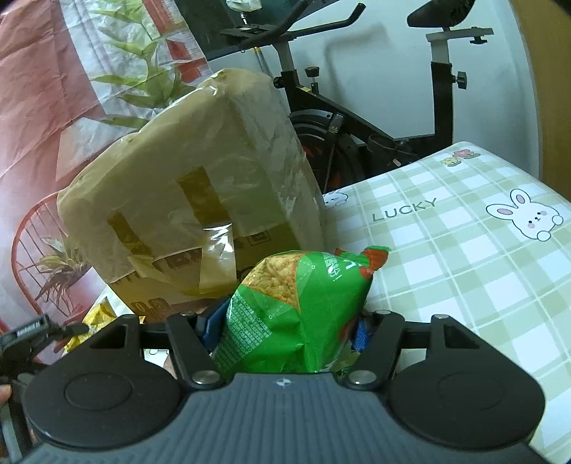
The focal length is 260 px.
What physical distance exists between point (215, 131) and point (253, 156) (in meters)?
0.035

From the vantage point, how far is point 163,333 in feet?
0.272

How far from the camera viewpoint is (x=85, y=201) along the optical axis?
22.9 centimetres

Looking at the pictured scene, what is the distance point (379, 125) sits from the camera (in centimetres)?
107.2

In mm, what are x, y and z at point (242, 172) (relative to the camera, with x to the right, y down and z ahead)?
(-31, -47, 198)

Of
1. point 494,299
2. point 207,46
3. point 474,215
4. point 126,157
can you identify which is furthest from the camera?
point 207,46

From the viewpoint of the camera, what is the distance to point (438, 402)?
1.64 inches

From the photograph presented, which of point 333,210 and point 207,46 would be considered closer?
point 333,210

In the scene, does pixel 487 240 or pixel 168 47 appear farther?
pixel 168 47

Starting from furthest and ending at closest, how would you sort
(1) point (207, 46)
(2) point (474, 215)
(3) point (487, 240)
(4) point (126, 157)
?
(1) point (207, 46)
(2) point (474, 215)
(3) point (487, 240)
(4) point (126, 157)

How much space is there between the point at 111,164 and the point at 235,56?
4.264ft

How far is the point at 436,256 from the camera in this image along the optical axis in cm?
23.7

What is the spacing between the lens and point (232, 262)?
0.207 metres

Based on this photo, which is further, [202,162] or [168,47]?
[168,47]

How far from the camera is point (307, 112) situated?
95.4 cm

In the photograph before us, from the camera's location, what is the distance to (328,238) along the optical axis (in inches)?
13.79

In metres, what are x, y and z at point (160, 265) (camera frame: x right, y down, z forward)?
(-0.134, 0.034, 0.267)

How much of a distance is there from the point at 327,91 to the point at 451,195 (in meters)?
1.043

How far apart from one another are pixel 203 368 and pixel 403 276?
226 millimetres

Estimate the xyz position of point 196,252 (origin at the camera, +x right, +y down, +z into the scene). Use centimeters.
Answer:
(-8.4, 1.7, 24.6)

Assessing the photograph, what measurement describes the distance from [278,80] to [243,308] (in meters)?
1.045

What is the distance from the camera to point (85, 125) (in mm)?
547

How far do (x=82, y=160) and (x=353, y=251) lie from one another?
0.725 m
